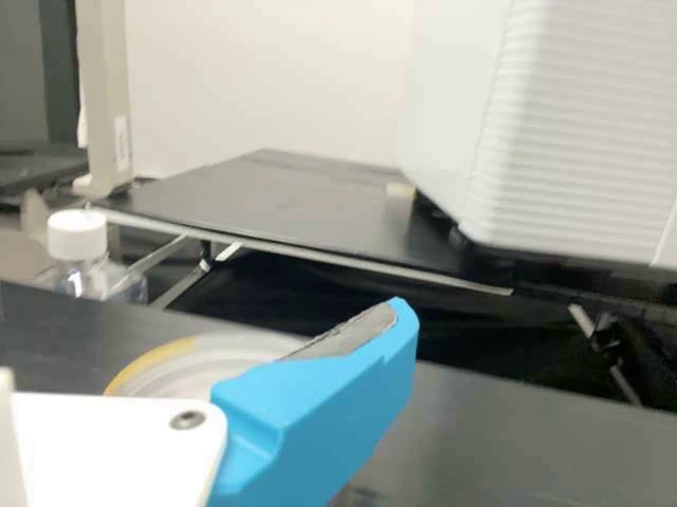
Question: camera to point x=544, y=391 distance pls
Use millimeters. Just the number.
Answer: 237

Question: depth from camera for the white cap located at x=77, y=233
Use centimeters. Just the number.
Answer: 38.6

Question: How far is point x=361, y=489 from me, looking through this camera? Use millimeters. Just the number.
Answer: 168

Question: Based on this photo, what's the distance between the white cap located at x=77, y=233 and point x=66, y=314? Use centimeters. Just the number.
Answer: 14.6

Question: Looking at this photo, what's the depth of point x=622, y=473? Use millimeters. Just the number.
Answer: 188

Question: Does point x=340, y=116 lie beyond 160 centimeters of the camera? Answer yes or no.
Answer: no

